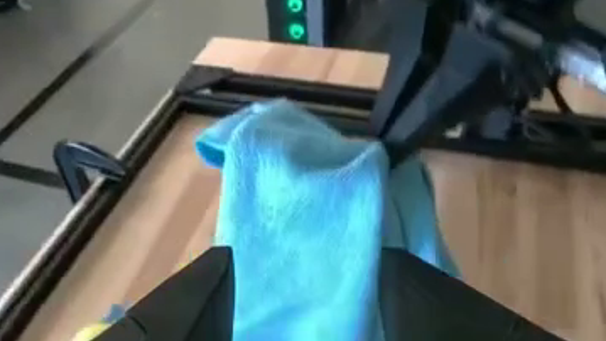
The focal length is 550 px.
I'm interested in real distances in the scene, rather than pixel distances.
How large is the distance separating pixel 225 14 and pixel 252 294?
269.4 centimetres

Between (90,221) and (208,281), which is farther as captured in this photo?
(90,221)

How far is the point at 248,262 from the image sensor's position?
9.11 inches

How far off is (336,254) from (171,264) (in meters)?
0.31

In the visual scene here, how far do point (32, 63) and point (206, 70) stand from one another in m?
2.16

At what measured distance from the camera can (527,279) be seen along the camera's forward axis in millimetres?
481

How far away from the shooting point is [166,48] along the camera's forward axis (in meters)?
2.54

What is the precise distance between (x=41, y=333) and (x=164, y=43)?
7.551 feet

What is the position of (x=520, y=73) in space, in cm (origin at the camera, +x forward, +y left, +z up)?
(22.2, -8.5, 3.8)

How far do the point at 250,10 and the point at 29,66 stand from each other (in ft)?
3.63

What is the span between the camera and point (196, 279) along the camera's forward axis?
8.6 cm

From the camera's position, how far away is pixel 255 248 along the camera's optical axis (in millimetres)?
231

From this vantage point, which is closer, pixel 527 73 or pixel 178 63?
pixel 527 73

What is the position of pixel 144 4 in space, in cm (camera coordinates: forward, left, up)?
(292.1, 86.4, 90.1)

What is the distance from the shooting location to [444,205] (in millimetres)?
550

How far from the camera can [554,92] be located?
1.994ft

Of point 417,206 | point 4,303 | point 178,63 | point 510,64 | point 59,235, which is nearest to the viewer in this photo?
point 510,64

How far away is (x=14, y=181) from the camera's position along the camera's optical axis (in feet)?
6.16

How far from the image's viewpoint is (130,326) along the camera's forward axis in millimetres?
69

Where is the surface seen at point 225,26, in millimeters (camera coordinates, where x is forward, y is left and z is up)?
(2668, 384, 705)

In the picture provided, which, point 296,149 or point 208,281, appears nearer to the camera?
point 208,281

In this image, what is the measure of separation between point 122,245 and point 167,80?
1.91m

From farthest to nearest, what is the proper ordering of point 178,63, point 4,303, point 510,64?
point 178,63
point 4,303
point 510,64
